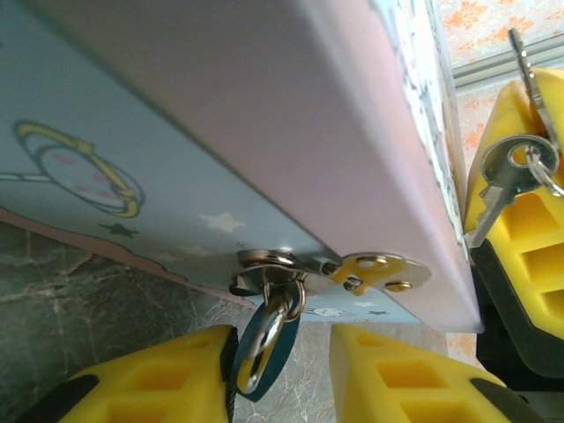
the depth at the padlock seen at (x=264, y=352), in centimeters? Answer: 7.4 centimeters.
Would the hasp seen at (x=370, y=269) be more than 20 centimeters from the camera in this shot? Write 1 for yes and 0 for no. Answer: 0
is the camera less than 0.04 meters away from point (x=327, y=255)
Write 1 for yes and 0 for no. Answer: 0
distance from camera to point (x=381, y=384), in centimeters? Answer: 6.2 centimeters.
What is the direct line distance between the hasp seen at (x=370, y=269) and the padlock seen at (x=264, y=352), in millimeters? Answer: 29 millimeters.
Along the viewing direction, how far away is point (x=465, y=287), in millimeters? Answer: 79 millimeters.
